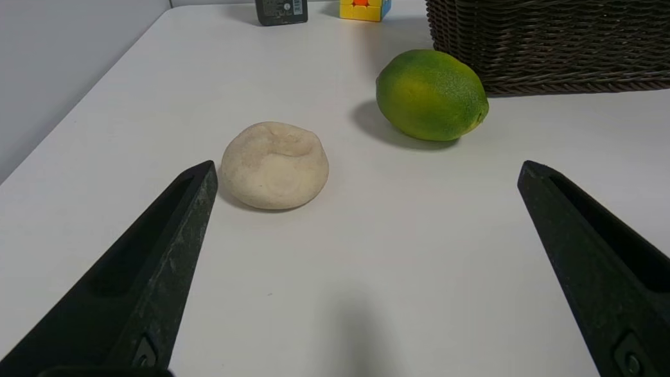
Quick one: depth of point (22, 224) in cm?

25.8

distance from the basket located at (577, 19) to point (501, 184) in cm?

15.1

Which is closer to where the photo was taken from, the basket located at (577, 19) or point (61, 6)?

basket located at (577, 19)

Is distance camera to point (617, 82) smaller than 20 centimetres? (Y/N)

N

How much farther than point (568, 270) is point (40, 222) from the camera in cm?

16.2

